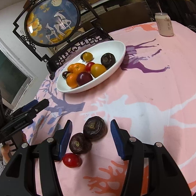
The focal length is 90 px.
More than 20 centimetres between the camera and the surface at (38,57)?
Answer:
Yes.
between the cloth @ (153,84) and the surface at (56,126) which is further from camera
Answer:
The surface at (56,126).
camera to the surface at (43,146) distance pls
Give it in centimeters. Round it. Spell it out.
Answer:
Six centimetres.
